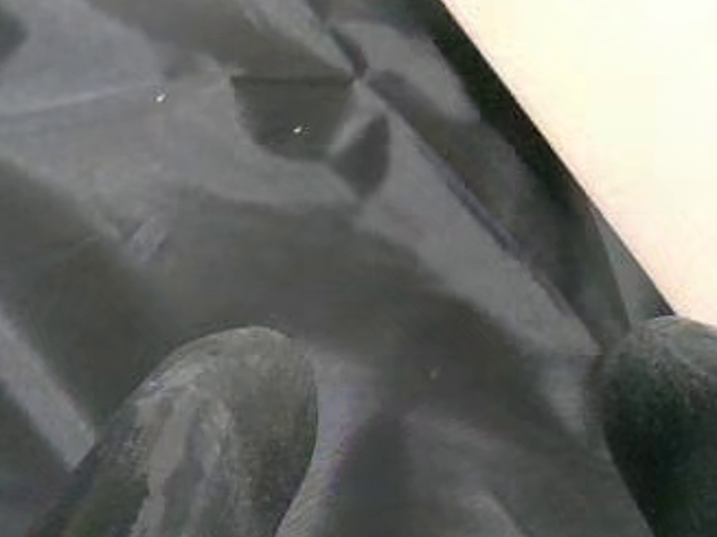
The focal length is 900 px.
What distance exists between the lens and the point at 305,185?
0.28m

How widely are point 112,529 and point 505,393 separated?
170 millimetres

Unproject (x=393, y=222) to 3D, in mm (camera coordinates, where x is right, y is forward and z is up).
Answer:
(11, 268, 14)

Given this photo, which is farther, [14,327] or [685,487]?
[14,327]

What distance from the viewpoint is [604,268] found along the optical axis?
25.9 centimetres

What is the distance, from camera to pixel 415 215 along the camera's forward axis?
270 mm

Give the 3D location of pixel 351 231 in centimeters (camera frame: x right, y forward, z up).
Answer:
(-0.2, 26.3, 1.1)

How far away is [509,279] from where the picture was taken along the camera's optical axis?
0.25 m

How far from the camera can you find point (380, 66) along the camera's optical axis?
317 millimetres

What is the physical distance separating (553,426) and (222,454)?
6.19 inches

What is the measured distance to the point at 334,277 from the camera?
24.9 cm

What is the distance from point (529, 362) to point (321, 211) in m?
0.08

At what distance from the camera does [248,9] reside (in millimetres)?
321

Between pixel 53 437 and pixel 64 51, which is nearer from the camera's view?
pixel 53 437

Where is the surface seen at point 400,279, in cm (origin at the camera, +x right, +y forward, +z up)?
(1.2, 25.0, -0.3)

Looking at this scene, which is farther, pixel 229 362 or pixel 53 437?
pixel 53 437

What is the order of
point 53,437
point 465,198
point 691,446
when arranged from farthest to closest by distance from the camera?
point 465,198
point 53,437
point 691,446

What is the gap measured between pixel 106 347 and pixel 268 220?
64 mm

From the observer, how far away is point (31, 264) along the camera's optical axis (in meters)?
0.24

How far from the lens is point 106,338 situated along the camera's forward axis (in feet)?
0.74

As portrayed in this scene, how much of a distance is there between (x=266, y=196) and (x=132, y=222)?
40mm

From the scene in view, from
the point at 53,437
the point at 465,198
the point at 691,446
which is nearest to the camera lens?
the point at 691,446
